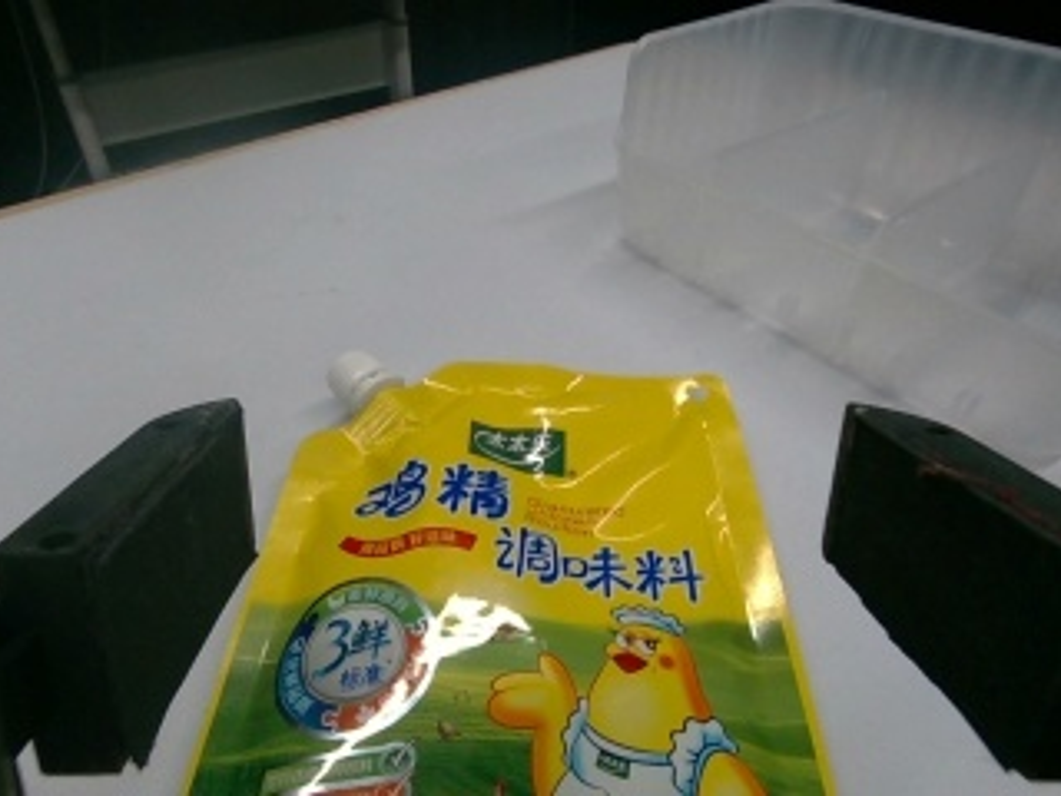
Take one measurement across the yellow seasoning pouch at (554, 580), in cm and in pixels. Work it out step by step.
Actual size ≈ 15.2 cm
Opposite edges: (256, 580), (777, 580)
Apparent size = 777 - 256 = 521 px
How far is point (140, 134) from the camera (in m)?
1.52
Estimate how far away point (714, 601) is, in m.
0.20
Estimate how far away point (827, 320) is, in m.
0.28
